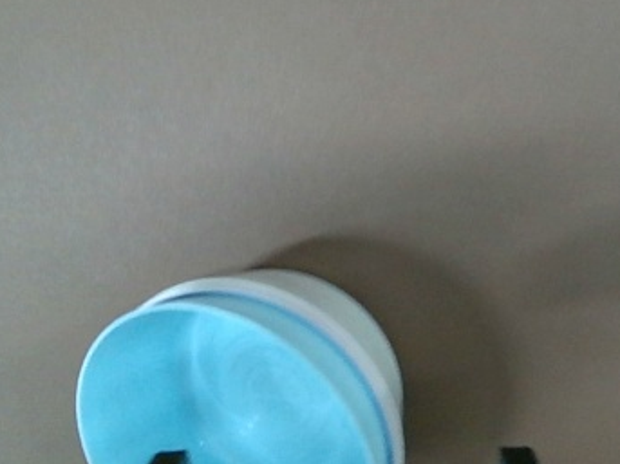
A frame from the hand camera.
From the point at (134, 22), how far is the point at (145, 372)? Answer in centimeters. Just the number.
12.9
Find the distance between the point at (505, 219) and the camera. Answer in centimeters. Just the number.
24.2
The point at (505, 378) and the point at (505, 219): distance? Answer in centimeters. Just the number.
6.1
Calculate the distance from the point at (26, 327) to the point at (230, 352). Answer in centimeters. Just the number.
11.2
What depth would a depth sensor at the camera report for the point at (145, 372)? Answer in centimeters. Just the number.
25.7
